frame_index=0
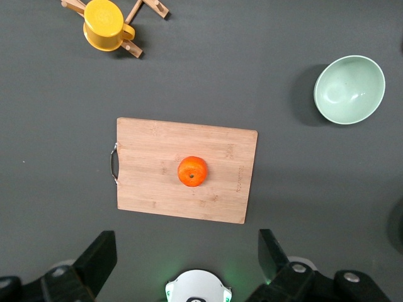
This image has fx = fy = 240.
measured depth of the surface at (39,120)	60.1 centimetres
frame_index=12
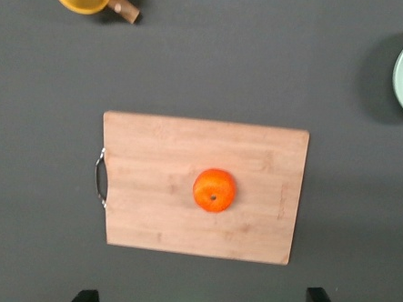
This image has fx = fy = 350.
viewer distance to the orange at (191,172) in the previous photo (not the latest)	53.7 centimetres
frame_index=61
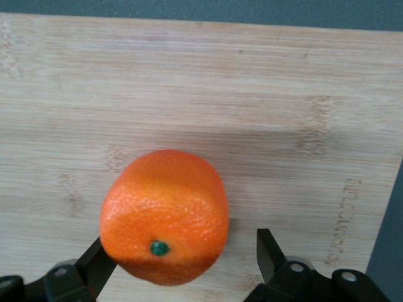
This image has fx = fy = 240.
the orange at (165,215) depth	10.8 centimetres
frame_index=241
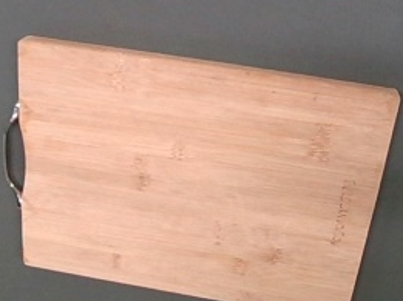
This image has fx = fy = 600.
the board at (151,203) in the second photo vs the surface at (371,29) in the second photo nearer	the surface at (371,29) in the second photo
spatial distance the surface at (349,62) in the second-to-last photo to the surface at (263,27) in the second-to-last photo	5.1 centimetres
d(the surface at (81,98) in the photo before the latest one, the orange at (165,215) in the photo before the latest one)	9.2 centimetres
